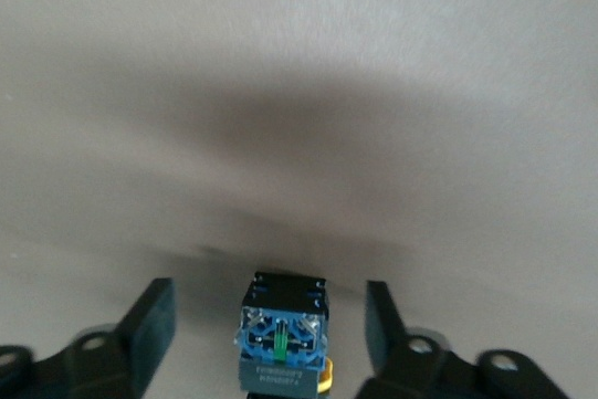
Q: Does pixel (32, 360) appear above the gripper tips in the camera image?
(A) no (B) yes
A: (A)
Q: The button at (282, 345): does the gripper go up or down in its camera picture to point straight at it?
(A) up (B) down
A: (B)
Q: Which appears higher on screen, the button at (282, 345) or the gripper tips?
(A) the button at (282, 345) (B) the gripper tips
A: (B)
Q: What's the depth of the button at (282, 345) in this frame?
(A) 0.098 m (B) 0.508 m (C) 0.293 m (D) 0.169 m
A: (D)
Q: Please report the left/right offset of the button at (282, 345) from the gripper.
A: right by 0.003 m
